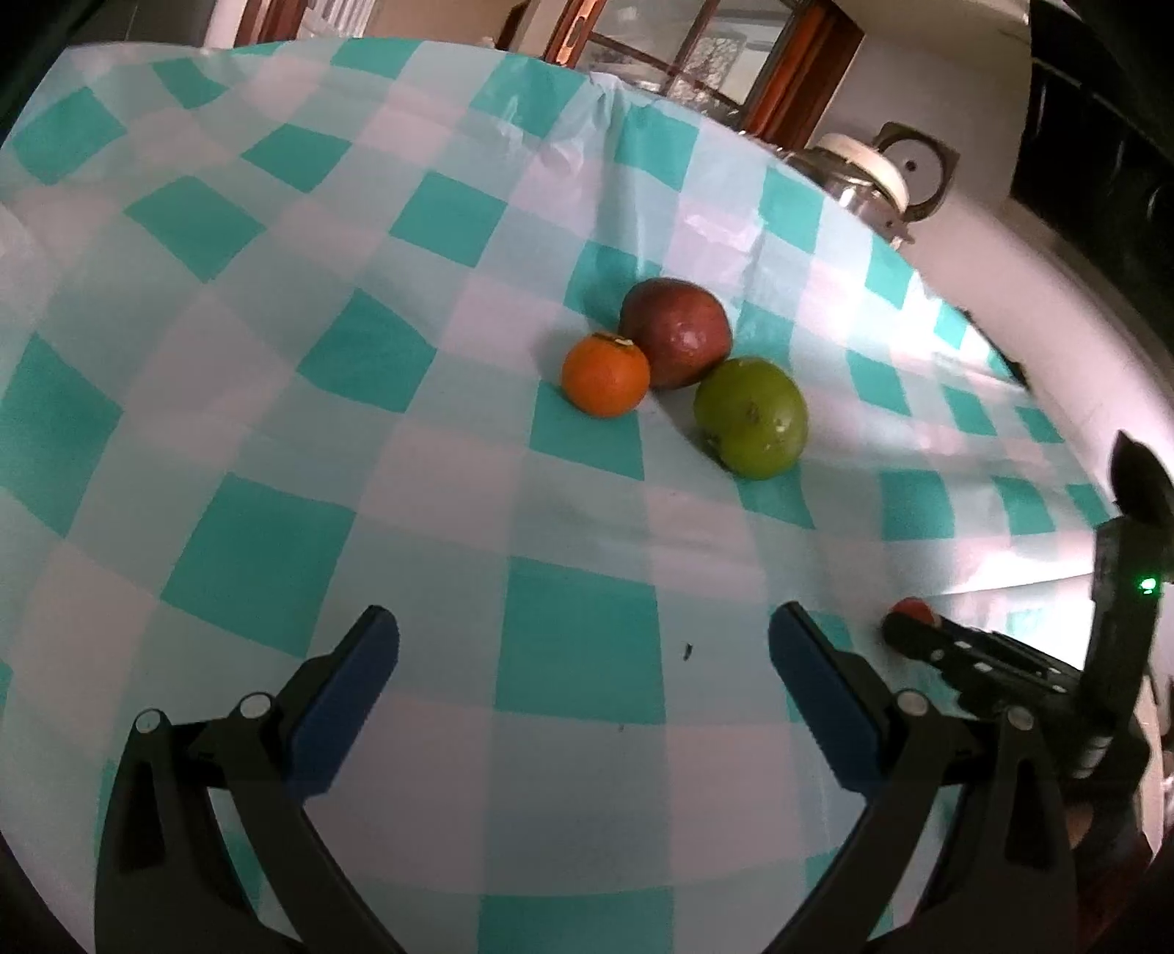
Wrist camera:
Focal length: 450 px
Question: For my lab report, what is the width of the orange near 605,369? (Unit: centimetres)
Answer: Approximately 4.2 cm.

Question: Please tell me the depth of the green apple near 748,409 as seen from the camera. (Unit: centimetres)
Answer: Approximately 21.1 cm.

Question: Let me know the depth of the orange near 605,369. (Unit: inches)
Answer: Approximately 8.3 in.

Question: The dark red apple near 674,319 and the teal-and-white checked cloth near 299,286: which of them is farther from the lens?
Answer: The dark red apple.

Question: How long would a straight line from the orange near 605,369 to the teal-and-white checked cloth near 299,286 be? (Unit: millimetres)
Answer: Approximately 149 mm.

